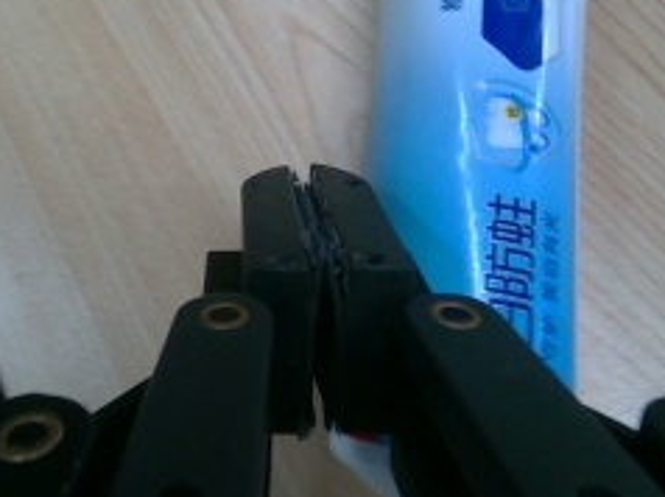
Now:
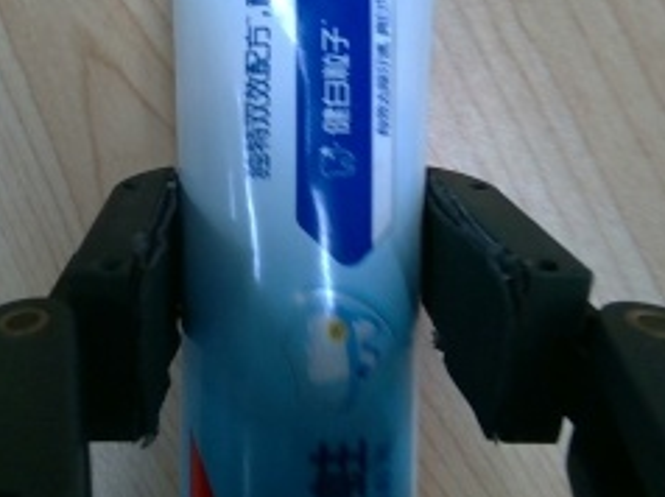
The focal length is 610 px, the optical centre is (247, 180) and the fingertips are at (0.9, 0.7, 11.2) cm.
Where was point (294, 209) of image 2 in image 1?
[480, 28]
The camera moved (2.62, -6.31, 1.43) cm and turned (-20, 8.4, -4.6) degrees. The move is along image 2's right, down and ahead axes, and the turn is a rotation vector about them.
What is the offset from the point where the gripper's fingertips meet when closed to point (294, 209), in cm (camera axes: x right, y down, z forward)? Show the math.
Same point in image 1: (480, 28)
Lens distortion: small
Without the rotation = (480, 28) rotated by (20, -8.4, 4.6) degrees = (431, -197)
Parallax in y = -197 - 209 = -406 px
Pixels from centre = -197 - 180 = -377 px
Depth = (focal length × move down - pixels from centre × move ahead) / parallax = (610 × (-6.31) - (-377) × 1.43) / (-406) = (-3849.1 - (-539.11)) / (-406) = -3309.99 / (-406) = 8.2 cm
Right of the camera = (x - centre x) × depth / focal length = (294 - 247) × 8.2 / 610 = 0.6 cm
Down from the camera = (y - centre y) × depth / focal length = (209 - 180) × 8.2 / 610 = 0.4 cm
Offset = (right, down, depth) - fingertips = (0.6, 0.4, 8.2) - (0.9, 0.7, 11.2) = (-0.3, -0.3, -3.0) cm
Between the fingers? maybe
